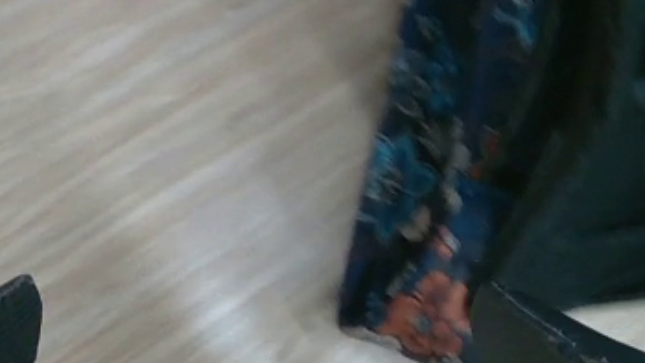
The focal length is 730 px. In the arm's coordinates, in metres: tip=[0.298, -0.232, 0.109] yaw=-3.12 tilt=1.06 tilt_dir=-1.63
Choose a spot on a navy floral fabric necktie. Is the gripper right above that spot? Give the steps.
Navy floral fabric necktie: pixel (430, 210)
Spot straight below the gripper: (221, 309)
Gap right in the picture ≈ 0.064 m
Gap up in the picture ≈ 0.031 m
Picture right, in the arm's axes = (cos(yaw), sin(yaw)) = (cos(-3.12), sin(-3.12)) = (-1.000, -0.022)
Picture up, in the arm's axes = (-sin(yaw), cos(yaw)) = (0.022, -1.000)
Move = gap right × picture right + gap up × picture up = 0.064 × (-1.000, -0.022) + 0.031 × (0.022, -1.000) = (-0.063, -0.032) m
Target = tip + move = (0.298, -0.232) + (-0.063, -0.032) = (0.235, -0.264) m
Distance to move = √((-0.063)² + (-0.032)²) = 0.071 m
Lined up (within 0.02 m)? 0.071 ≥ 0.02, so no
